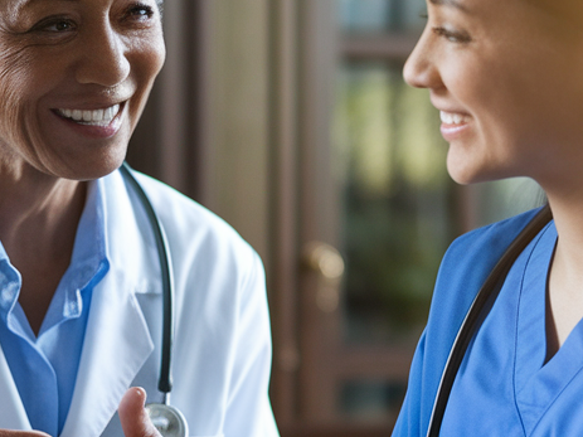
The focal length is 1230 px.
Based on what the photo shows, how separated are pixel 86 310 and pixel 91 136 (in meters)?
0.22

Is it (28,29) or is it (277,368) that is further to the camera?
(277,368)

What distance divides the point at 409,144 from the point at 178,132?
647 mm

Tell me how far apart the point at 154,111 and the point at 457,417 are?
1.29 meters

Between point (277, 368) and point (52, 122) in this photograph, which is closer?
point (52, 122)

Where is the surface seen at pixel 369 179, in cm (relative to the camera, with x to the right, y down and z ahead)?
(17, -9, 280)

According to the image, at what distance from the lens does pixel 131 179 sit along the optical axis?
1.63 metres

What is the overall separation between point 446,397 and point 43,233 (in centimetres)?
57

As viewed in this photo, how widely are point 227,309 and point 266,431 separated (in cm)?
17

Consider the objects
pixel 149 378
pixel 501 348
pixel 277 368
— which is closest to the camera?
pixel 501 348

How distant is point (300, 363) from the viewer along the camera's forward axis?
8.96 ft

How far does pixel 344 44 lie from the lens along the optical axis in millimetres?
2752

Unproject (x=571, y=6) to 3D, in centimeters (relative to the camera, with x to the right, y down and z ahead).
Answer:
(25, -19, 112)

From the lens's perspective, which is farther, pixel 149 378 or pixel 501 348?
pixel 149 378

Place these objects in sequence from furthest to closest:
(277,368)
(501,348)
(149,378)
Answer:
(277,368) → (149,378) → (501,348)

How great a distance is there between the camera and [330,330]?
2.76m

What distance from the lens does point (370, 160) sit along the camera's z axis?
9.20 feet

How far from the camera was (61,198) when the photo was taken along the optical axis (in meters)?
1.55

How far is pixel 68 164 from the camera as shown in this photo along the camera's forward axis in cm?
143

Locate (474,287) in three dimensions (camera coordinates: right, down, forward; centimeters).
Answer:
(20, 7, 135)

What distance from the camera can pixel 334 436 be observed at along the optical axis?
2.71m

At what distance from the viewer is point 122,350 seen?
1.45 metres

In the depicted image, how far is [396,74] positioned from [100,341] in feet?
5.06
